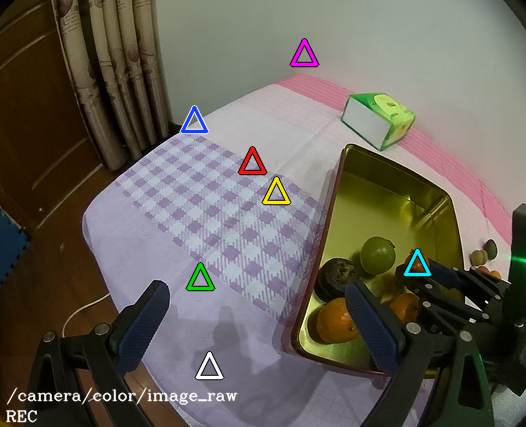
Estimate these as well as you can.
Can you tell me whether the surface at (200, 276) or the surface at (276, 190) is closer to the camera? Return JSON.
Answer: {"answer": "surface at (200, 276)"}
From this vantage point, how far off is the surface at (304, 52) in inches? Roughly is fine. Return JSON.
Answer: {"answer_in": 18}
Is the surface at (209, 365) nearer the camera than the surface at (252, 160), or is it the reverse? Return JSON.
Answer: {"answer": "surface at (209, 365)"}
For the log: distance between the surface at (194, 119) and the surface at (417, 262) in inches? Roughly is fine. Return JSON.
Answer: {"answer_in": 40}
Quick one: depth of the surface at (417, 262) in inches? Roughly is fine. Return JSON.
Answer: {"answer_in": 7}
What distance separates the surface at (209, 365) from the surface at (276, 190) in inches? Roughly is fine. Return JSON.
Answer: {"answer_in": 8}
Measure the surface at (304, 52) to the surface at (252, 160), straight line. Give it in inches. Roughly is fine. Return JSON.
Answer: {"answer_in": 17}
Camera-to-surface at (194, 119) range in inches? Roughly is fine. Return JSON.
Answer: {"answer_in": 36}
